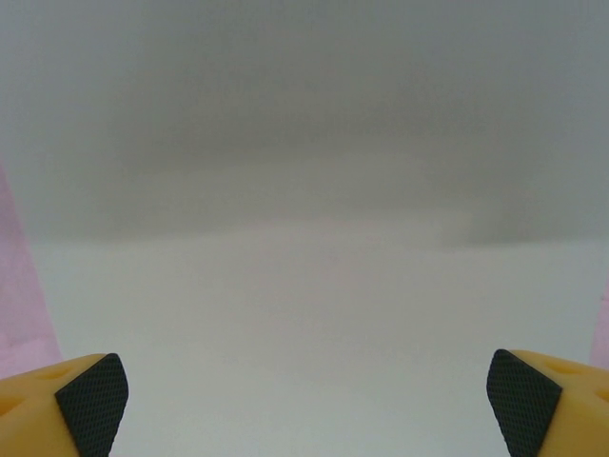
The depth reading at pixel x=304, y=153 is 4.6 inches.
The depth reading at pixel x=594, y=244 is 4.8 inches.
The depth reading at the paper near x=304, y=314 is 5.3 inches.
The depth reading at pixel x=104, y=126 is 4.5 inches.
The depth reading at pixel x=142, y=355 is 5.6 inches.
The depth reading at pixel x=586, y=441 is 2.5 inches.
